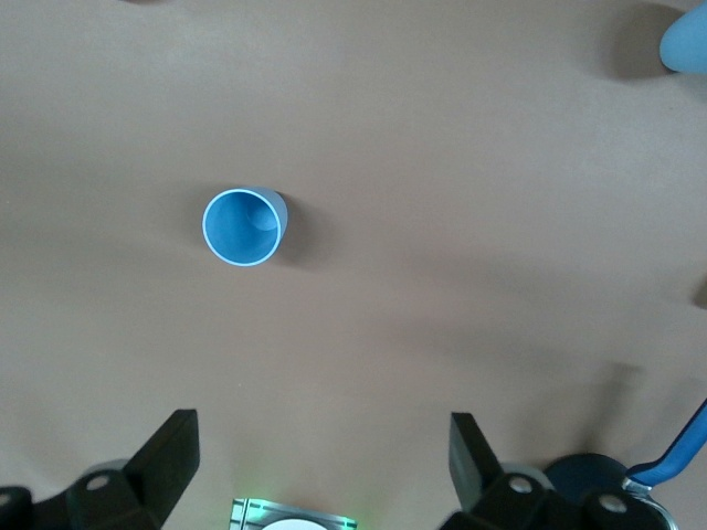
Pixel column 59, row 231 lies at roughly 53.8 centimetres from the camera.
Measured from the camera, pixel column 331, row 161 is 50.6 centimetres away.
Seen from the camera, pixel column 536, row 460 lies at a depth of 63.1 centimetres.
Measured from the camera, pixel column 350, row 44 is 46.7 centimetres away.
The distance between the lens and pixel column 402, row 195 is 51.6 centimetres.
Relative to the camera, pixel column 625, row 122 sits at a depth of 48.5 centimetres.
